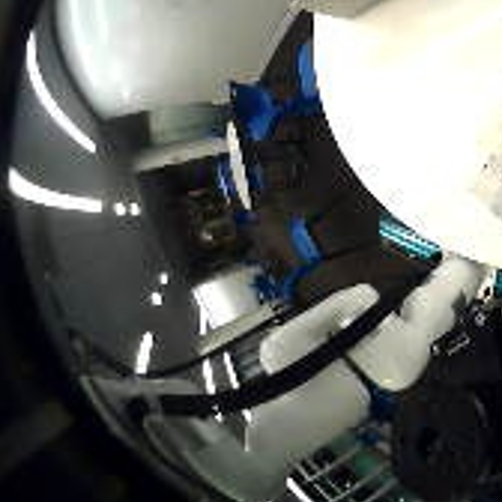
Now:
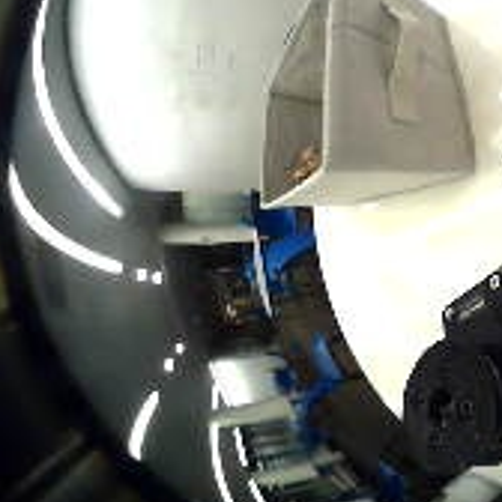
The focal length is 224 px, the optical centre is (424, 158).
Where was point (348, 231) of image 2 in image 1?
[353, 41]
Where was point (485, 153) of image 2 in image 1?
out of view
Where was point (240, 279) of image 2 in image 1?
[211, 201]
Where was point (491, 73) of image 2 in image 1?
out of view
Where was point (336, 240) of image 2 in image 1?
[339, 56]
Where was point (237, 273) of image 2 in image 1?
[209, 193]
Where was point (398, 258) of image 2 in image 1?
[400, 36]
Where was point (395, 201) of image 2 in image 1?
out of view
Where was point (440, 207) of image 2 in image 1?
out of view
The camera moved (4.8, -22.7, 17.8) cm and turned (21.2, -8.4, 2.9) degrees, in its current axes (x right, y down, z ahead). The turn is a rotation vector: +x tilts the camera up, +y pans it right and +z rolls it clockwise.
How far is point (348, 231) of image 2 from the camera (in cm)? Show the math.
Match in image 1: (353, 41)
Lens distortion: too large to triangulate
Depth: about 42.9 cm
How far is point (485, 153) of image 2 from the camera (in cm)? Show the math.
Match in image 1: out of view, so can't triangulate
Depth: about 22.9 cm
